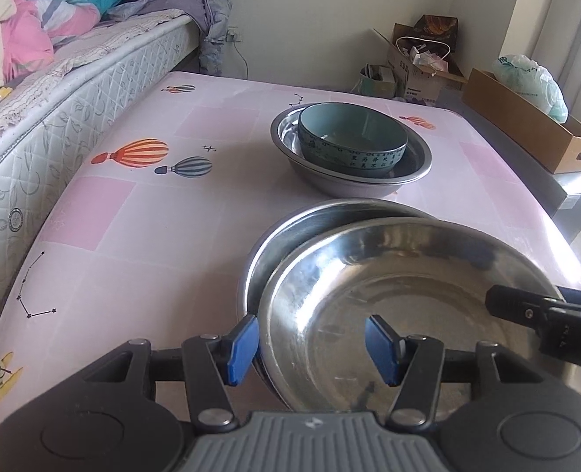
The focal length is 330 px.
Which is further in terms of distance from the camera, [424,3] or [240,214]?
[424,3]

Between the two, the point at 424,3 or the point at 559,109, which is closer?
the point at 559,109

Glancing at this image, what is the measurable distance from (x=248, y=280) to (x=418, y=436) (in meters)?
0.150

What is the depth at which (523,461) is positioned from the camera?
3.7 centimetres

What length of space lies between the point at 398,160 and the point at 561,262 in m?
0.236

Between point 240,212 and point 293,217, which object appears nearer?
point 293,217

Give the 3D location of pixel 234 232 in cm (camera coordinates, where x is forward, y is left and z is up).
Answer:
(28.0, 4.8, 0.3)

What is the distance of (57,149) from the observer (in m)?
0.561

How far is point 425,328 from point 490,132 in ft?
2.730

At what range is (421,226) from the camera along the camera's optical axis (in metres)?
0.213

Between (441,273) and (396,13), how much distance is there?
178.9 centimetres

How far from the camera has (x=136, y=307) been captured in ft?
0.714

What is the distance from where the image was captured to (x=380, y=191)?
0.934ft

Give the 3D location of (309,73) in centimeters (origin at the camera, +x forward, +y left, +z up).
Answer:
(171.3, -9.5, 93.7)

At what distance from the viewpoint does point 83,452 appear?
0.043m

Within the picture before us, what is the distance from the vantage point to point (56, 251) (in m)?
0.241

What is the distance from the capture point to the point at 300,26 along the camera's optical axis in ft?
4.971
